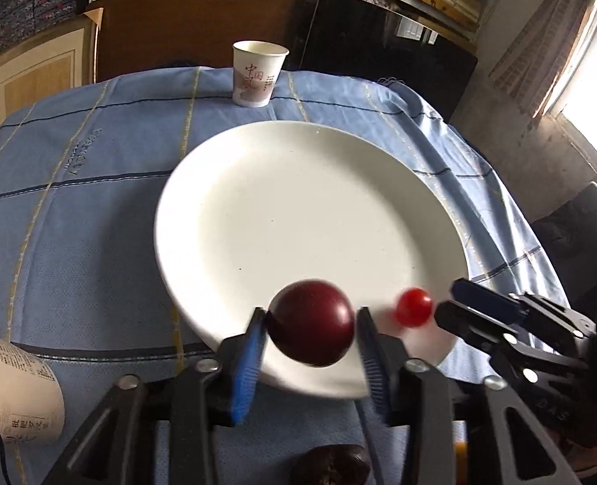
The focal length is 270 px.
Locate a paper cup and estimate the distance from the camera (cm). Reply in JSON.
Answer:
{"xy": [257, 73], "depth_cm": 28.9}

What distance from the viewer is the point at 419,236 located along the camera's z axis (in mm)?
247

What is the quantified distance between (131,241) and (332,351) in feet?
0.561

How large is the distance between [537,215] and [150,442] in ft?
5.155

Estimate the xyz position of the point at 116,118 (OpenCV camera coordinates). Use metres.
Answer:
(-0.239, -0.161, 0.265)

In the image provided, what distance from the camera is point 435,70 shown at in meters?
1.048

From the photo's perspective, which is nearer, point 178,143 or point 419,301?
point 419,301

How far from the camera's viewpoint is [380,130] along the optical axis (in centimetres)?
38.3

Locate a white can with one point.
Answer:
(7, 394)

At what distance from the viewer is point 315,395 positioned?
120mm

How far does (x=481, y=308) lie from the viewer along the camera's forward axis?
0.153 metres

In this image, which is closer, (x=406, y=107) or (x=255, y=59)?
(x=255, y=59)

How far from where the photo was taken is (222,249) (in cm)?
19.1

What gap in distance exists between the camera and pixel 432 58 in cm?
99.0

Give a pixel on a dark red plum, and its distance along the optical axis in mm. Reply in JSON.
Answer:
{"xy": [311, 321], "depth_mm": 103}

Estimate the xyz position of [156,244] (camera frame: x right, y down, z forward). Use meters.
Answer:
(-0.085, 0.001, 0.146)

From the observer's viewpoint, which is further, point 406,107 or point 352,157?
point 406,107

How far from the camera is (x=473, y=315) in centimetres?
12.6

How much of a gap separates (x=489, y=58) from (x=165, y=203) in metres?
1.730

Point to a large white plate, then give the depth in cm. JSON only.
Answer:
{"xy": [271, 204], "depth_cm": 22.8}

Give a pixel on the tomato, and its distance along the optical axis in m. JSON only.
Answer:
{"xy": [413, 307], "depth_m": 0.174}

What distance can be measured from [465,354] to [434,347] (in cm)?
7.1
